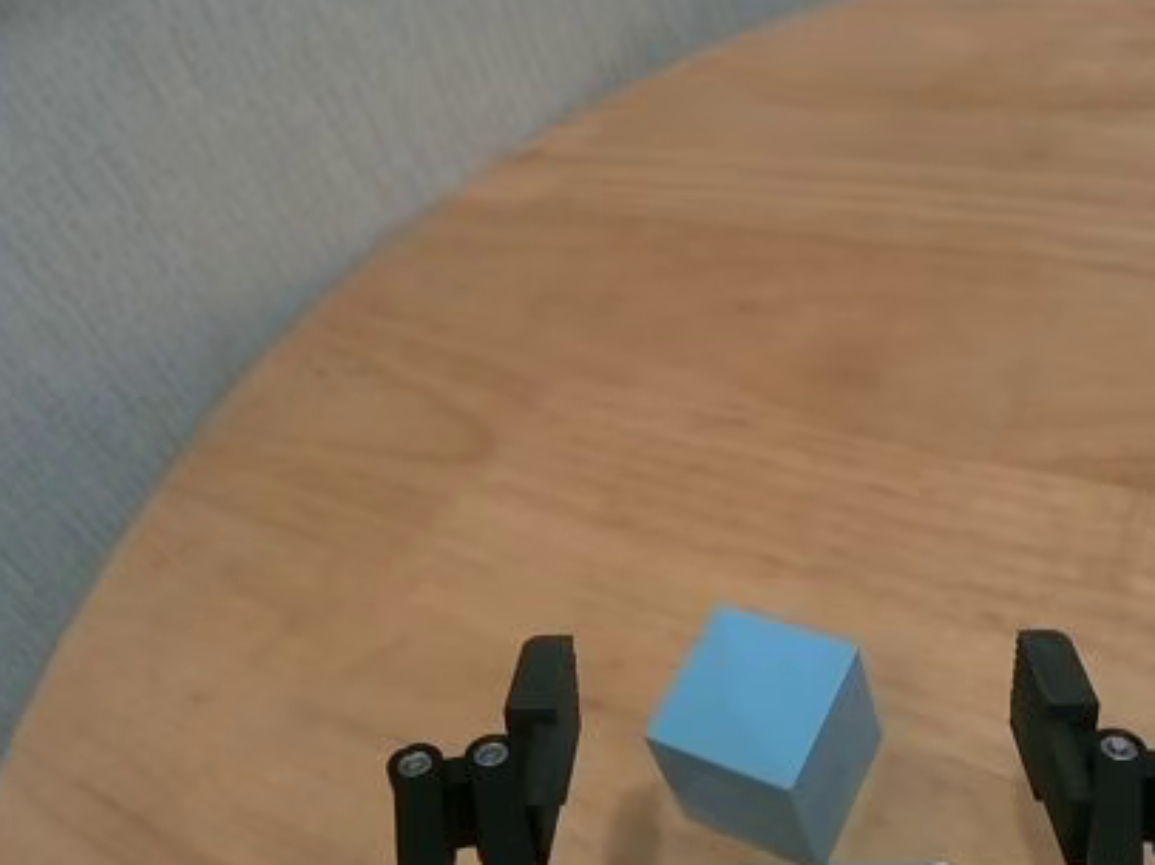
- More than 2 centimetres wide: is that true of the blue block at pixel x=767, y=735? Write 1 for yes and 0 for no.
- 1
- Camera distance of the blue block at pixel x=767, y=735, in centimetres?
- Approx. 19.0 centimetres.
